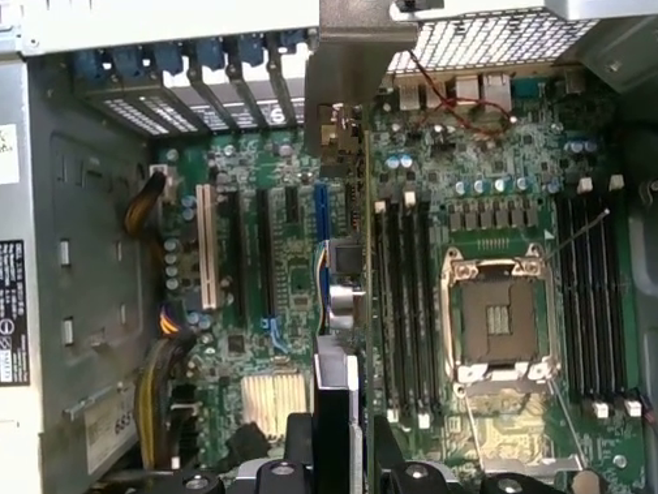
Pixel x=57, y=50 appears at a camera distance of 8 inches.
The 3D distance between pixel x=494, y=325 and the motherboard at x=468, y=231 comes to 3 inches.
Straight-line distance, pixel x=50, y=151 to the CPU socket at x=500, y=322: 12 inches.
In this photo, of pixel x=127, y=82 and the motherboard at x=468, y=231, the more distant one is the motherboard at x=468, y=231.
